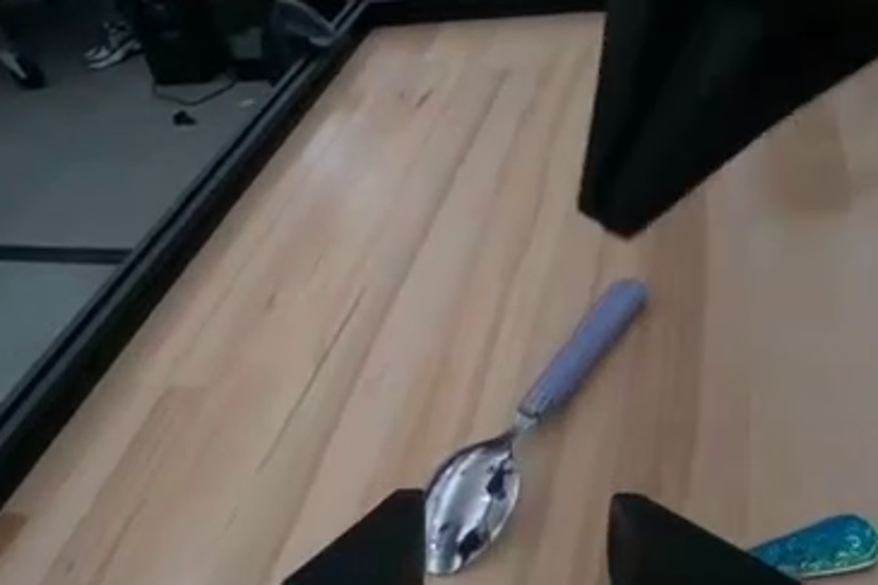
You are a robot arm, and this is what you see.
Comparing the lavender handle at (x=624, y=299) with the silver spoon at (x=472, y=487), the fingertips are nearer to the silver spoon.
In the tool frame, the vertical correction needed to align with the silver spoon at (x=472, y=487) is 7 cm down.
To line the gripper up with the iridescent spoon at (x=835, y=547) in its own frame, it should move 11 cm to the right and 7 cm down.
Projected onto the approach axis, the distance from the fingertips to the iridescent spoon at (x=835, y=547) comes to 12 cm.
